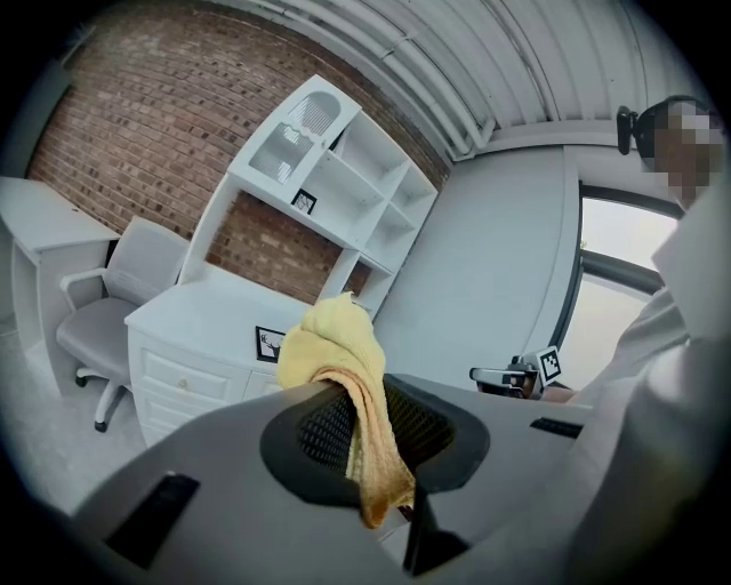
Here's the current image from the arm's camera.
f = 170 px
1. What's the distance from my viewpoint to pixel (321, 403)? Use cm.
About 7.0 centimeters.
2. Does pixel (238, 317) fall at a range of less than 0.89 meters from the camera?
Yes.
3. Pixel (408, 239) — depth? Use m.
About 1.062 meters.
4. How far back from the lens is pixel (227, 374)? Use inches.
About 14.9 inches.
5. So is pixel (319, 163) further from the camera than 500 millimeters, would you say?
Yes.
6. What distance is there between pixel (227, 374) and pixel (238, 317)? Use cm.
About 28.5 centimeters.
